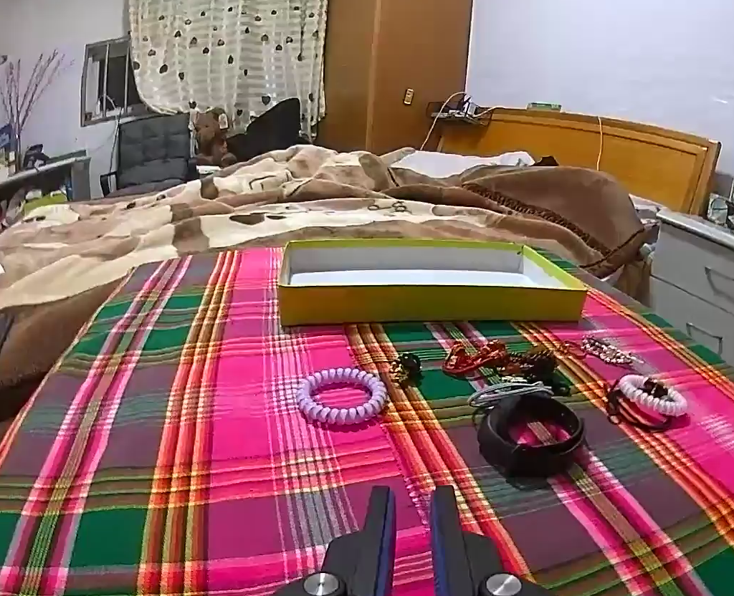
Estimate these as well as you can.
What's the depth of point column 97, row 112 in this frame?
[A] 58.7 cm
[B] 113.9 cm
[C] 220.8 cm
[C] 220.8 cm
What's the camera's distance to point column 257, row 238?
[A] 85.4 cm
[B] 49.2 cm
[C] 28.3 cm
[D] 148.3 cm
[A] 85.4 cm
From the viewpoint of this shot, is point column 90, row 166 under 450 cm away?
[A] Yes
[B] No
[A] Yes
Please determine how far apart point column 90, row 166 and point column 260, row 78 are.
[A] 27.5 cm
[B] 56.7 cm
[C] 13.4 cm
[D] 116.8 cm
[D] 116.8 cm
how far is point column 257, row 238 from point column 500, row 311 in real life
[A] 113.0 cm
[B] 59.6 cm
[B] 59.6 cm
Can you tell how far point column 260, row 78 is from the camera?
[A] 253.7 cm
[B] 469.3 cm
[A] 253.7 cm
Is point column 500, row 311 farther from the camera than point column 364, row 247?
[A] No
[B] Yes
[A] No
Depth of point column 312, row 403 from the viewer?
[A] 39.9 cm
[B] 15.2 cm
[C] 24.6 cm
[D] 64.6 cm
[C] 24.6 cm
